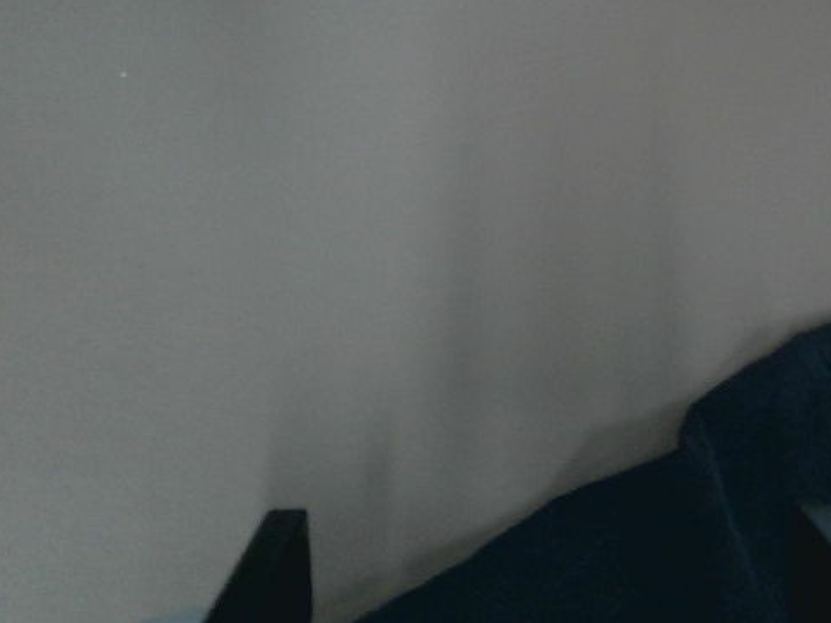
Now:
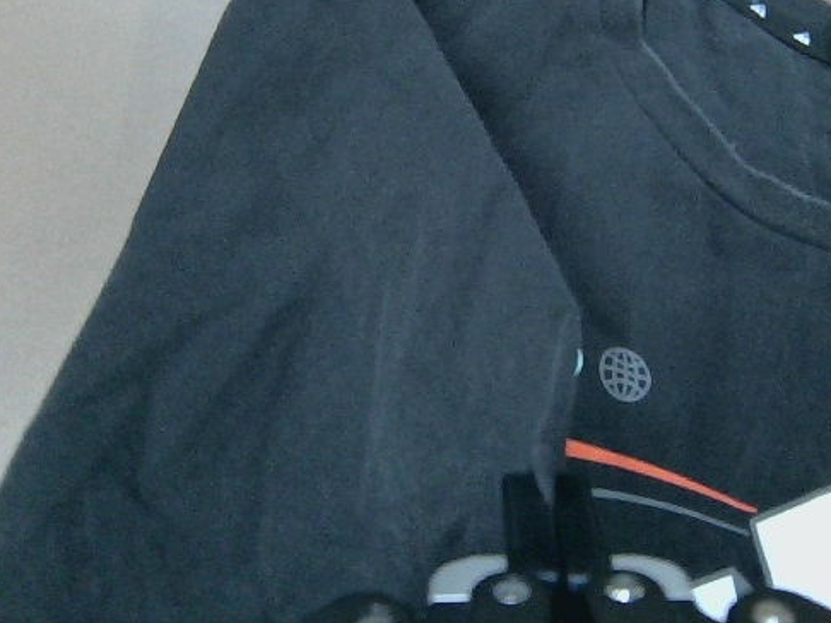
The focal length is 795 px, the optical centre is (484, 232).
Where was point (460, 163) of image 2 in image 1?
out of view
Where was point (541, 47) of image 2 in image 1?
out of view
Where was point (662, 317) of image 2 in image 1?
out of view
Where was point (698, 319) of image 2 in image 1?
out of view
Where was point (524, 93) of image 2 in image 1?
out of view
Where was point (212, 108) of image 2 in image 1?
out of view
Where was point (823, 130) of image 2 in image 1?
out of view
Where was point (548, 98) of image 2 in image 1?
out of view
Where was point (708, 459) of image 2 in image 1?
out of view
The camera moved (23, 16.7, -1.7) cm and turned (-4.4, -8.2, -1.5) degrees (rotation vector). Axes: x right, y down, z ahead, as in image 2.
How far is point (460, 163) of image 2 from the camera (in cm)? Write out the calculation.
In image 1: out of view, so can't triangulate
Estimated depth ≈ 23.1 cm
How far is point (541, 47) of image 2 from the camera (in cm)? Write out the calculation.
In image 1: out of view, so can't triangulate
Estimated depth ≈ 28.6 cm
